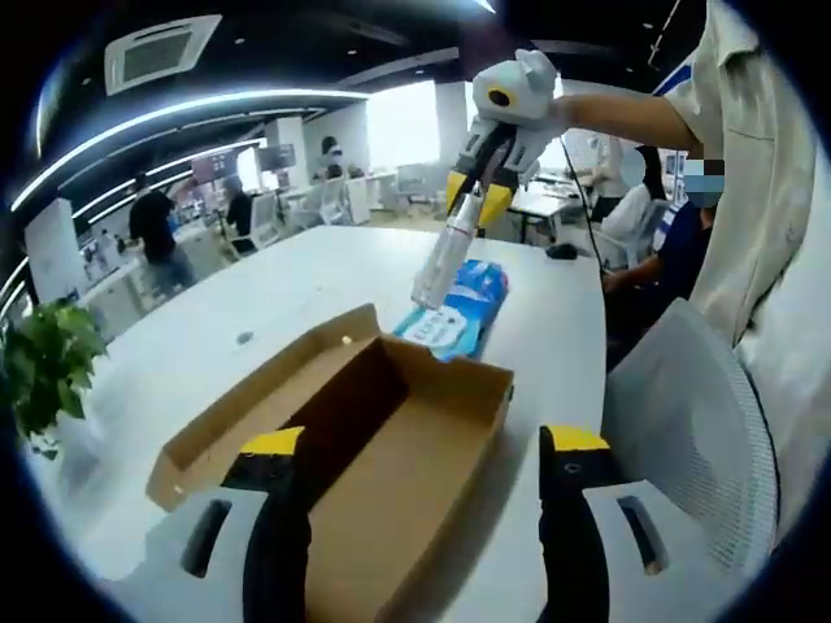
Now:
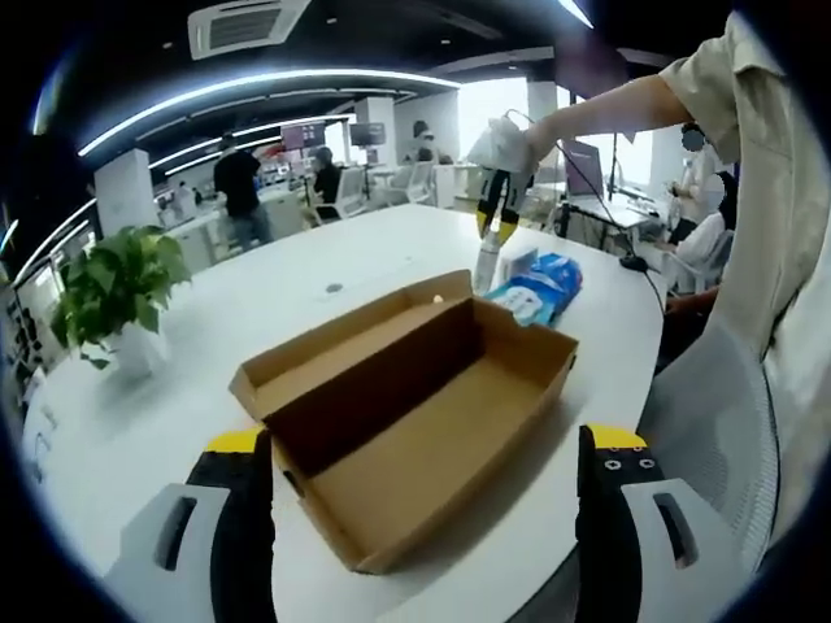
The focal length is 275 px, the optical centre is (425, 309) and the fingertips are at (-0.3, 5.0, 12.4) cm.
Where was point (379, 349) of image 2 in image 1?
[295, 411]
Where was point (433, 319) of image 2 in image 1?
[343, 368]
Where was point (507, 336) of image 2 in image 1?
[429, 374]
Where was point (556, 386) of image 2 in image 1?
[498, 422]
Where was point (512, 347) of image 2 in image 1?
[437, 384]
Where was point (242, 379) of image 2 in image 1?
[163, 466]
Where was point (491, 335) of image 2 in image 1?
[411, 374]
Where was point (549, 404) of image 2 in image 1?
[495, 441]
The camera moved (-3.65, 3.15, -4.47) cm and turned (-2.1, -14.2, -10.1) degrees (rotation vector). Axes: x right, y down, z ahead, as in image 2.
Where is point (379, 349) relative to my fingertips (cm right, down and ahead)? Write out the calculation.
Match in image 1: (295, 411)
Lens distortion: too large to triangulate
Depth by eye ≈ 27.2 cm
Right of the camera ≈ -4.6 cm
Down from the camera ≈ 4.1 cm
From the fingertips = (right, down, depth) - fingertips = (-4.6, 4.1, 27.2) - (-0.3, 5.0, 12.4) = (-4.3, -0.9, 14.8) cm
Between the fingers? no
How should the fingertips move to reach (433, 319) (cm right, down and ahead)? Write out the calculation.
Match in image 1: (343, 368)
Lens distortion: too large to triangulate
Depth by eye ≈ 31.5 cm
Right of the camera = (x - centre x) * depth / focal length = (433 - 425) * 31.5 / 275 = 0.9 cm
Down from the camera = (y - centre y) * depth / focal length = (319 - 309) * 31.5 / 275 = 1.1 cm
From the fingertips = (right, down, depth) - fingertips = (0.9, 1.1, 31.5) - (-0.3, 5.0, 12.4) = (1.2, -3.9, 19.1) cm
Between the fingers? no
